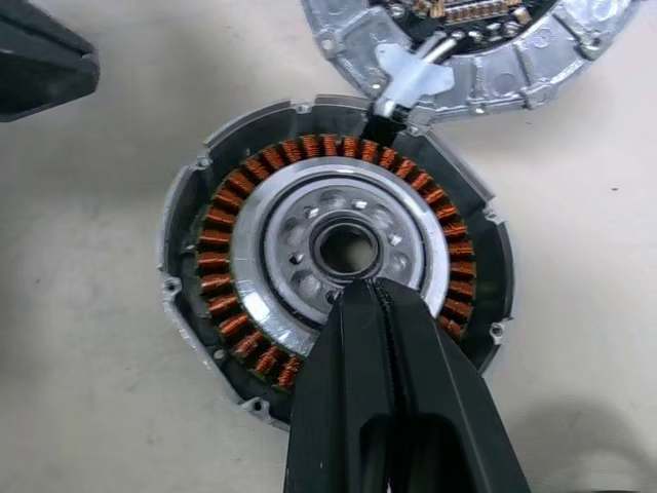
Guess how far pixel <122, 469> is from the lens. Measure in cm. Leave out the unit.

10.4

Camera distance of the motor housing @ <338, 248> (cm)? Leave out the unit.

11.3

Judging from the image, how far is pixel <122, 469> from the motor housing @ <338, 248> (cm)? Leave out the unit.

8.0

